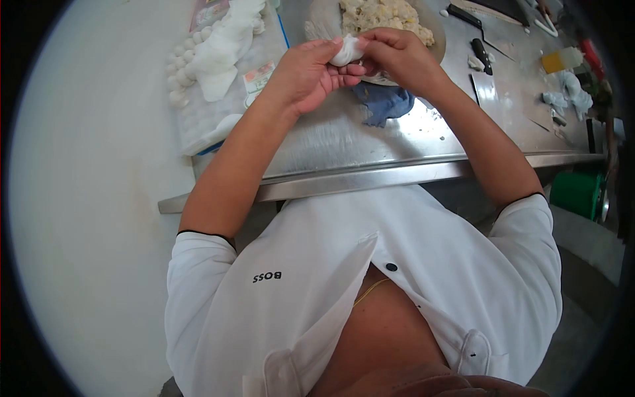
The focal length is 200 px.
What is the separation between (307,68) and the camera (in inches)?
7.70

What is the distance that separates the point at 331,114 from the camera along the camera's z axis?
0.424 meters

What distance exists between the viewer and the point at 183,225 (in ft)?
0.796

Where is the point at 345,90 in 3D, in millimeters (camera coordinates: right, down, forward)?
(54, -222, 408)

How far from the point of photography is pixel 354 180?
0.289 metres

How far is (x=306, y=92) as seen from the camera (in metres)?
0.218

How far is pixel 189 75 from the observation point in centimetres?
32.7

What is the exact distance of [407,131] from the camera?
411mm

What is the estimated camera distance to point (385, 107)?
400 mm

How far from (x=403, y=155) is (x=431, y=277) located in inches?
12.85

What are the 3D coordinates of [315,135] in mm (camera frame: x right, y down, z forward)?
(-11, -123, 435)

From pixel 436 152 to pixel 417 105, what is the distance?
4.61 inches

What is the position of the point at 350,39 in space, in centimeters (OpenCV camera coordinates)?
(3.9, -20.0, 21.1)

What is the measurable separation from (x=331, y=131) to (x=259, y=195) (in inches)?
8.38

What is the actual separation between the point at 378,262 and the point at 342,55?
0.249 meters

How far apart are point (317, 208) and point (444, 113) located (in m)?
0.222

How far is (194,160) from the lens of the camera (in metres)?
0.475
